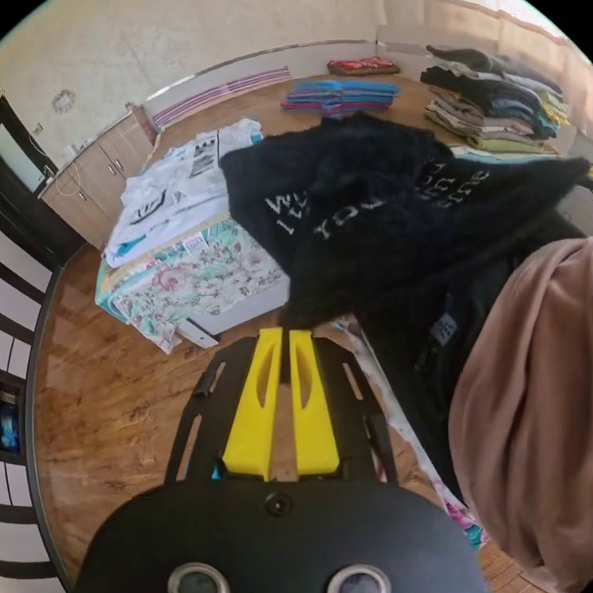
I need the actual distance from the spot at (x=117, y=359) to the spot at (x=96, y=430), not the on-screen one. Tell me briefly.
roughly 47.2 cm
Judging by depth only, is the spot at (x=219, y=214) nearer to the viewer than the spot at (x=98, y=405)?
yes
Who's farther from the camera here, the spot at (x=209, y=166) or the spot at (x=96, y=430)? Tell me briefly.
The spot at (x=96, y=430) is the farther one.
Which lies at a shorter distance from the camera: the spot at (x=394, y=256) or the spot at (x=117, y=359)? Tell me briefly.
The spot at (x=394, y=256) is the nearer one.
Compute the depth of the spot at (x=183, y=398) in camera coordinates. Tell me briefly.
Roughly 88.6 cm from the viewpoint.
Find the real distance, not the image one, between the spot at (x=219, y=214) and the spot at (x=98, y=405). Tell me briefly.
They're about 138.4 cm apart.
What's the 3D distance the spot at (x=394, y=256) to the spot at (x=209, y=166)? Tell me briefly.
Close to 69.4 cm.
